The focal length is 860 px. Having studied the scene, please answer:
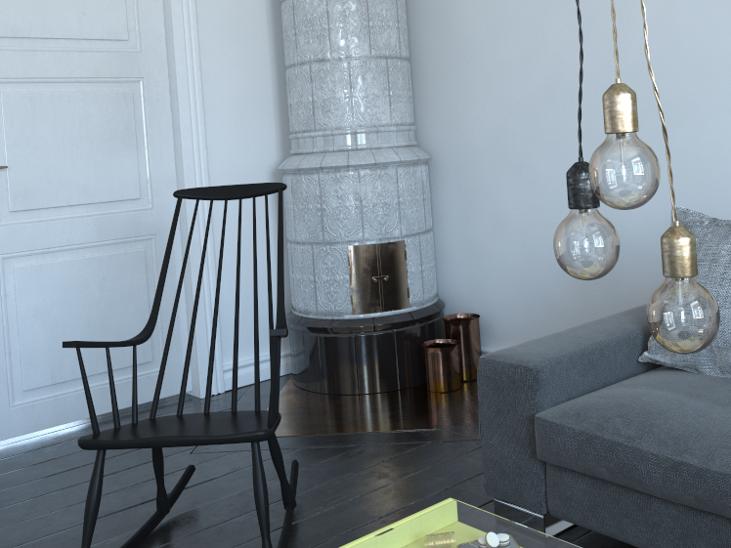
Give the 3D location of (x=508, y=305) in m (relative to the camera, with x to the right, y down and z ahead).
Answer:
(0.66, 0.14, 3.96)

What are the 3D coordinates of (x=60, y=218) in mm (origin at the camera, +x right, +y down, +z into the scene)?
(-1297, -242, 3729)

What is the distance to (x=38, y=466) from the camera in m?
3.40

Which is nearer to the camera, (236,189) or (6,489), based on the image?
(236,189)

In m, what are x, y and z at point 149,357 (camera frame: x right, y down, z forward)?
(-0.97, 0.36, 4.03)

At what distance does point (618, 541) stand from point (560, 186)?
1636mm

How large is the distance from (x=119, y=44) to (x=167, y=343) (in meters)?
1.69

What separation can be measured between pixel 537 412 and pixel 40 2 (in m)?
2.68

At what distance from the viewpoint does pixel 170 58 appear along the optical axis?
393 cm

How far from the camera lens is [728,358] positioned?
2.35 meters

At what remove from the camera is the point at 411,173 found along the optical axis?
394cm

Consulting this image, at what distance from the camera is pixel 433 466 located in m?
3.04

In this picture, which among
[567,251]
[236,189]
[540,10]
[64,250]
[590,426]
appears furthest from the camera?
[64,250]

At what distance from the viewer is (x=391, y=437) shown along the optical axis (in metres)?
3.37

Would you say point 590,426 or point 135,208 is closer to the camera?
point 590,426

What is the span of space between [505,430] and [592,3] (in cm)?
182

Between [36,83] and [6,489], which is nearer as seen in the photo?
[6,489]

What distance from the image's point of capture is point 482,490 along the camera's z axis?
2.80 m

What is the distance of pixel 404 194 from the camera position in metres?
3.92

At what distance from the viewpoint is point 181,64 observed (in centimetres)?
391

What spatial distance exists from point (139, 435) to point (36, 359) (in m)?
1.54

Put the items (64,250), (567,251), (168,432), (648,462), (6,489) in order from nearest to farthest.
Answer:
(567,251) → (648,462) → (168,432) → (6,489) → (64,250)

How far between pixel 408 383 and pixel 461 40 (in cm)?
160
